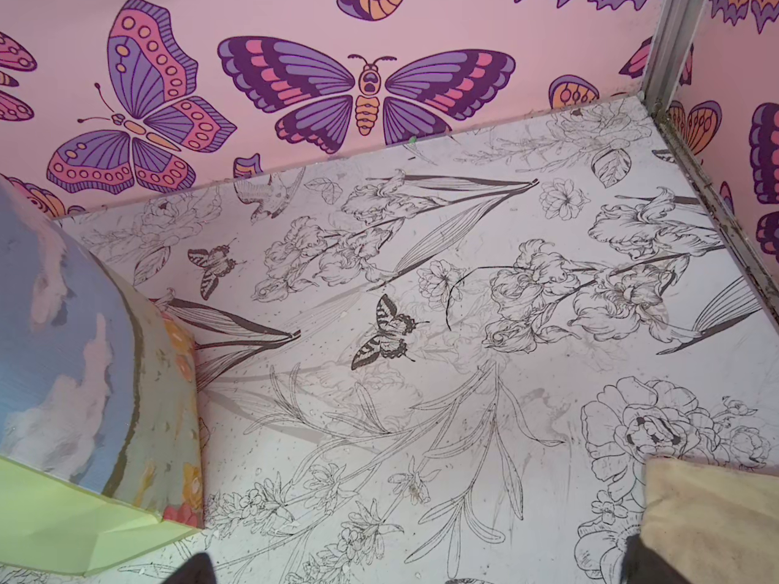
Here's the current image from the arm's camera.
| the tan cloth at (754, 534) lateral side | right |
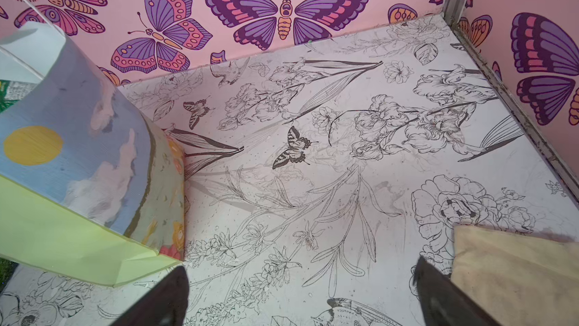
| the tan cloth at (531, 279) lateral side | right |
